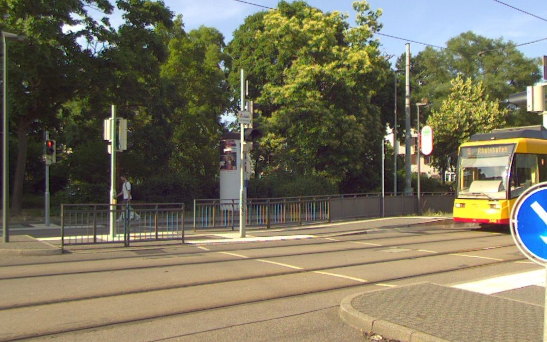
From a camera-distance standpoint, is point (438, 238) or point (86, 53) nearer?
point (438, 238)

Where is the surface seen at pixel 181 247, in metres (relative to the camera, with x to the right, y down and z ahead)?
(-2.02, 1.62, 10.95)

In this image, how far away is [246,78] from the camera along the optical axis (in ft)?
132

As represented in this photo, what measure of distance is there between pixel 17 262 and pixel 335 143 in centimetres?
2428

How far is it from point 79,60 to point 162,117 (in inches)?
335

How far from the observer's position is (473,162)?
1886 centimetres

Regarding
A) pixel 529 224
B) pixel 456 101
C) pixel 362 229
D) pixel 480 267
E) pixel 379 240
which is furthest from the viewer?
pixel 456 101

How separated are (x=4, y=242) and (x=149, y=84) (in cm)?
1220

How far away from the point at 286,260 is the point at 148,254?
268cm

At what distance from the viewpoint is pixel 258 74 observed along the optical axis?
4100 cm

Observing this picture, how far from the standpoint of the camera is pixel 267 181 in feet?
97.9

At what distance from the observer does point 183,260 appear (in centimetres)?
915

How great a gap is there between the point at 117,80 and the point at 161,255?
1277 centimetres

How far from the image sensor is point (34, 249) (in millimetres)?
9959

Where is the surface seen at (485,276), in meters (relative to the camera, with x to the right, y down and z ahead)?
(3.11, 1.50, 7.64)

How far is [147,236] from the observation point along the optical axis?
1218 cm

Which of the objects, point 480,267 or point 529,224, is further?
point 480,267

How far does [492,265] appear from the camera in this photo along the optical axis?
29.5 feet

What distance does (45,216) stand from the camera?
730 inches

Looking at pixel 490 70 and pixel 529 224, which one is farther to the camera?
pixel 490 70

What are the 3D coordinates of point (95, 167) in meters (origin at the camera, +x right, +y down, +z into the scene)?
(-11.70, -0.21, 32.43)

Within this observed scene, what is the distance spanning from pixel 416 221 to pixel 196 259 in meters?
10.3

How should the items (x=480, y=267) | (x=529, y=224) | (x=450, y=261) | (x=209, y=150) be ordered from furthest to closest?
(x=209, y=150)
(x=450, y=261)
(x=480, y=267)
(x=529, y=224)
